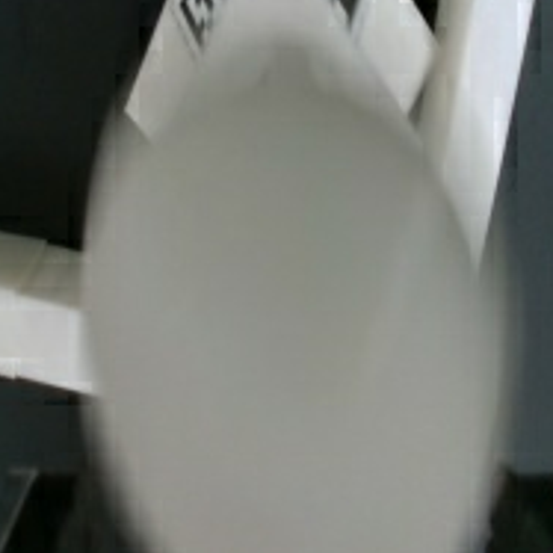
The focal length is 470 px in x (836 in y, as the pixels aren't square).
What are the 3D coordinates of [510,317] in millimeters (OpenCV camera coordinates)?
(106, 10, 217)

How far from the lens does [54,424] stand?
21.9cm

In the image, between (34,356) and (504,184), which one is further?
(504,184)

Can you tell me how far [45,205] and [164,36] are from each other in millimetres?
70

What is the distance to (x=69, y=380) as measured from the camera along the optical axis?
0.586 feet

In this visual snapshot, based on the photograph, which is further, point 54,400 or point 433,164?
point 54,400

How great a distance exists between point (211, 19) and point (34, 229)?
0.310 ft

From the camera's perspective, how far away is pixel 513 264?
0.692 feet

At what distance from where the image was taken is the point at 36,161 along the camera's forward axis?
0.19 meters

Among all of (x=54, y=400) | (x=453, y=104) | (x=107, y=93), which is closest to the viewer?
(x=453, y=104)

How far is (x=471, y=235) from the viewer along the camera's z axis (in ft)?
0.57

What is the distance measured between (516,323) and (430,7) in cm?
9.3

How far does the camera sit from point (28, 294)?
0.17 meters

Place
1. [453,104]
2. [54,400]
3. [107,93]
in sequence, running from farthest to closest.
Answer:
1. [54,400]
2. [107,93]
3. [453,104]

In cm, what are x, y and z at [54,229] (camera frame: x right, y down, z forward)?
(-9.5, -1.1, 19.7)

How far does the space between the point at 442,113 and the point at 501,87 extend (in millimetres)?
19

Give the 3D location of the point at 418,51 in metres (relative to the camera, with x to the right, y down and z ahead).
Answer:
(0.052, -0.046, 0.171)

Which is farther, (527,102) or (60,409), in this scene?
(60,409)

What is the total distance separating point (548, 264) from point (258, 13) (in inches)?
5.66

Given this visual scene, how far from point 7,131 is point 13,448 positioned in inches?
3.42

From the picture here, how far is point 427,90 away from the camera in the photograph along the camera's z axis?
175 millimetres

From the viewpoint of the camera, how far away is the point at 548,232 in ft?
0.68

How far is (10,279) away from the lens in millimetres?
175
